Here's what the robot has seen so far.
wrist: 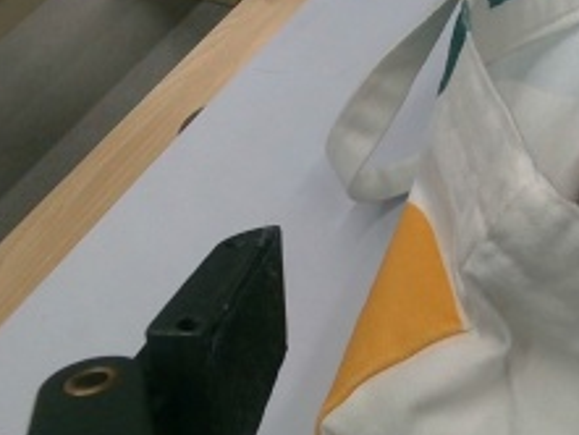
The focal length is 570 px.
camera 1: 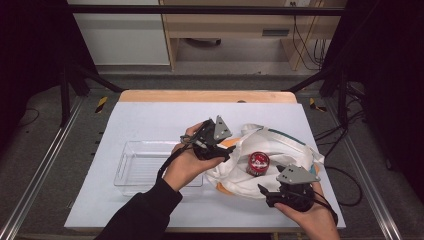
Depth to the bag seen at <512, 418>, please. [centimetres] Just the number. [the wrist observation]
18
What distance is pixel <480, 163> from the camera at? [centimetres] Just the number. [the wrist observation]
16
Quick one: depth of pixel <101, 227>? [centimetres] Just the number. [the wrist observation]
41
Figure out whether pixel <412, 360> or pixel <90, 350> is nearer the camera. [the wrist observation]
pixel <412, 360>
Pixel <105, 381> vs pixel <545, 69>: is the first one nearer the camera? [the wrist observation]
yes
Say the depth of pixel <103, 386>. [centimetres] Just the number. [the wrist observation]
7
